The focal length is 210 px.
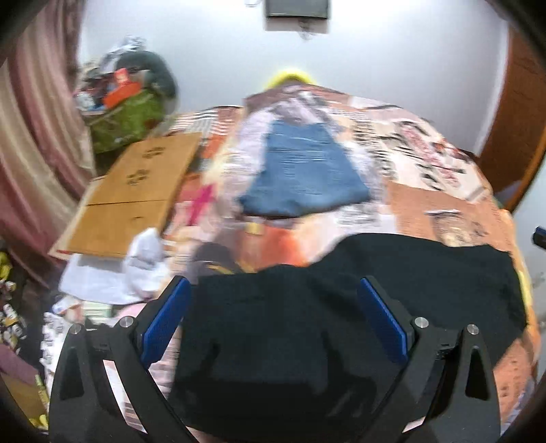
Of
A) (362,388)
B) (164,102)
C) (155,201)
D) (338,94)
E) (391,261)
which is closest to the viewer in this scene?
(362,388)

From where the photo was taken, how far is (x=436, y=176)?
1.277 ft

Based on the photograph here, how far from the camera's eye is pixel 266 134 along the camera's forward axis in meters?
0.547

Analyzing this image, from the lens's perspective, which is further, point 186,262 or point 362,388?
point 186,262

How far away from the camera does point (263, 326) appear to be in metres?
0.209

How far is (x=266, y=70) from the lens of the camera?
46.43 inches

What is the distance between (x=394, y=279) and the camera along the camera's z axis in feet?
0.696

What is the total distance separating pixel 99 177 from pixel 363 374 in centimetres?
129.8

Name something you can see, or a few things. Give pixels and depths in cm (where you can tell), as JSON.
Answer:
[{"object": "pink curtain", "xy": [31, 136]}, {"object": "black pants", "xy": [341, 307], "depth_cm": 20.7}, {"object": "patterned bedspread", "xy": [427, 164], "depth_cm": 41.4}, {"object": "flattened cardboard box", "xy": [133, 194], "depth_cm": 47.1}, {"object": "blue folded garment", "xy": [304, 170], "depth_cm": 44.2}]

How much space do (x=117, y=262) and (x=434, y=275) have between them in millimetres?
617

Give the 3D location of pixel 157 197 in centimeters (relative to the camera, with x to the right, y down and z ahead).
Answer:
(-29.0, -5.7, 46.2)

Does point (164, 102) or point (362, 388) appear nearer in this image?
point (362, 388)

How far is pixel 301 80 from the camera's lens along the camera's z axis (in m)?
1.241

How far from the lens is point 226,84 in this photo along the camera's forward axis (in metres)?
1.251

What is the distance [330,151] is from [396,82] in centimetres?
137.9

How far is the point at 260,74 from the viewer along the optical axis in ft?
3.946

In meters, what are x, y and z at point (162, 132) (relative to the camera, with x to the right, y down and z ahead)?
(-0.487, -0.385, 0.771)

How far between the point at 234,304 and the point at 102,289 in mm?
427
